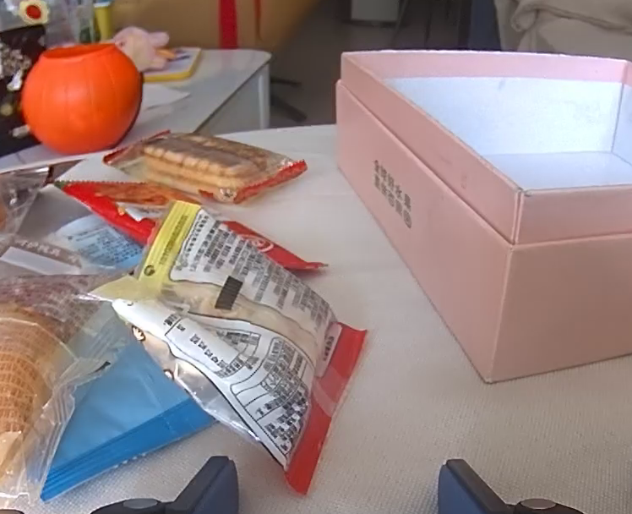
(1) From this vantage point, how far off is the surface at column 553, row 384, in inches? Roughly is fine.
Solution: 8 in
(2) What's the camera's distance to the surface at column 262, row 374, in inches? Roughly is fine.
Solution: 6 in
(3) What's the distance from my viewpoint to the surface at column 542, row 197, in inches? Roughly is fine.
Solution: 7 in
